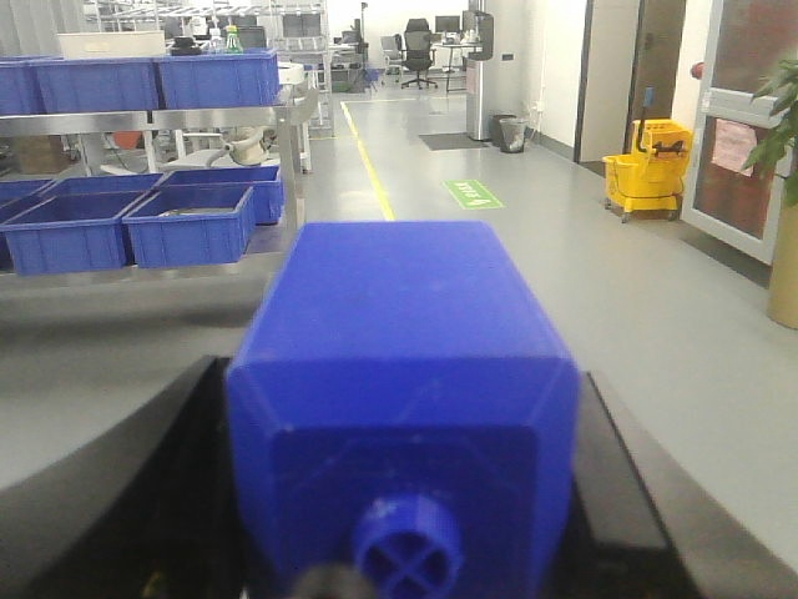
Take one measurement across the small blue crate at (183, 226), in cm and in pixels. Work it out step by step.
Actual size: about 41.2 cm
Endpoints: (129, 230), (253, 221)
Size in the image = sqrt((253 - 129)^2 + (230 - 221)^2) = 124 px
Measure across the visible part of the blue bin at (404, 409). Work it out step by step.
Actual size: about 4.3 cm
Endpoints: (228, 409), (575, 409)
Size in the image = 575 - 228 = 347 px
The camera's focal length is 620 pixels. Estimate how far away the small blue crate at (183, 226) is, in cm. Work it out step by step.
Depth = focal length * actual size / size in the image = 620 * 41.2 / 124 = 206.0 cm
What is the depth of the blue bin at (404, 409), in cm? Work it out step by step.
Depth = focal length * actual size / size in the image = 620 * 4.3 / 347 = 7.7 cm
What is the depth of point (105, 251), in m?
1.91
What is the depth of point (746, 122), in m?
2.69
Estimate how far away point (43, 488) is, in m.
0.07
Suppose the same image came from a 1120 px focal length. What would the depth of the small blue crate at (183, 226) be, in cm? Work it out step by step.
Depth = focal length * actual size / size in the image = 1120 * 41.2 / 124 = 372.1 cm
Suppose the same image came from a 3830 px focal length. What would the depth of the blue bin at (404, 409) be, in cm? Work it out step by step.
Depth = focal length * actual size / size in the image = 3830 * 4.3 / 347 = 47.5 cm
